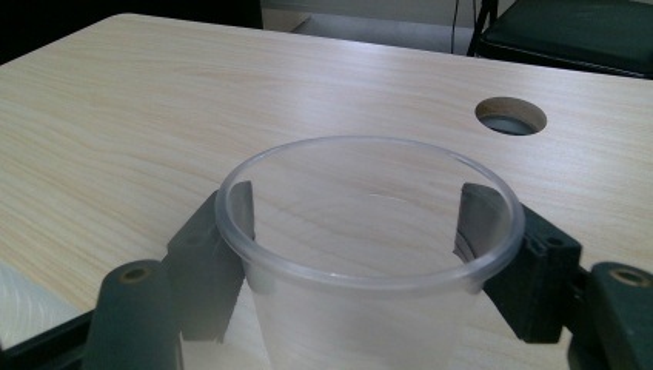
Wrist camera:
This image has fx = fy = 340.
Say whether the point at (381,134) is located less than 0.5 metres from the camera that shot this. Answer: yes
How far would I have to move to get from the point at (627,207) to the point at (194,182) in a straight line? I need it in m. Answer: 0.265 metres
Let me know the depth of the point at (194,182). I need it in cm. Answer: 23.0 centimetres
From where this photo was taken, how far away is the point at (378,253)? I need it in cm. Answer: 14.3 centimetres
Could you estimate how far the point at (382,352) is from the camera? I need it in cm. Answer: 7.3 centimetres
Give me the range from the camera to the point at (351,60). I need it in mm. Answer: 337 millimetres
